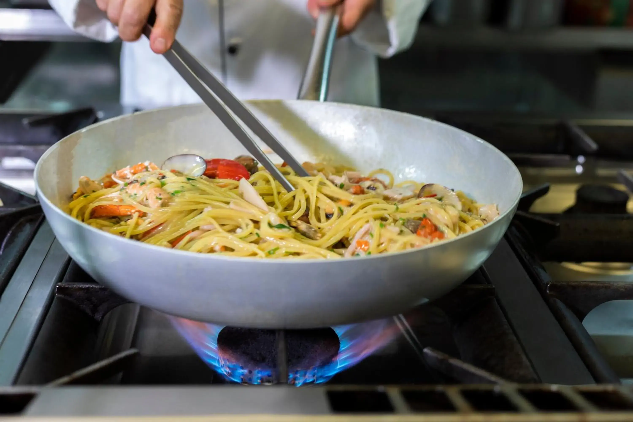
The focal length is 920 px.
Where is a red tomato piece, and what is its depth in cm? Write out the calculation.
Location: (226, 169)
Edges: (206, 166), (250, 173)
Span in pixels = √((250 - 206)² + (173 - 166)²) = 45 px
Real span ≈ 4.0 cm
Depth = focal length × real span / span in pixels = 920 × 4.0 / 45 = 81.8 cm
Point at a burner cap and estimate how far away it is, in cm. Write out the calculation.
Location: (266, 348)
Edges: (218, 348), (338, 348)
Span in pixels = 338 - 218 = 120 px
Real span ≈ 8.7 cm
Depth = focal length × real span / span in pixels = 920 × 8.7 / 120 = 66.7 cm
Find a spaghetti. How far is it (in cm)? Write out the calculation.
Location: (275, 211)
Edges: (72, 205), (493, 217)
Span in pixels = √((493 - 72)² + (217 - 205)²) = 421 px
Real span ≈ 34.7 cm
Depth = focal length × real span / span in pixels = 920 × 34.7 / 421 = 75.8 cm
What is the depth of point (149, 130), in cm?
84.3
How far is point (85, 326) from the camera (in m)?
0.667
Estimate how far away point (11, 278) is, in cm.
69.9
